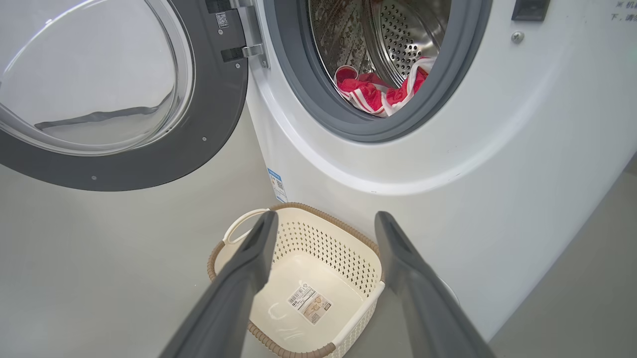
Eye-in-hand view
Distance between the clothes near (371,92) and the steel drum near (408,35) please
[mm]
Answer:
212mm
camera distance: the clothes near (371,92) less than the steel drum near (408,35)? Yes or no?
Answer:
yes
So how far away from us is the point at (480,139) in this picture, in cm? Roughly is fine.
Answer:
23cm
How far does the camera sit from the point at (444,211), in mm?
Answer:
284mm
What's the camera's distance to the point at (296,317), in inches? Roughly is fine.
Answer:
17in
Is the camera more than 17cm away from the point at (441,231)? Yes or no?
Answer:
yes
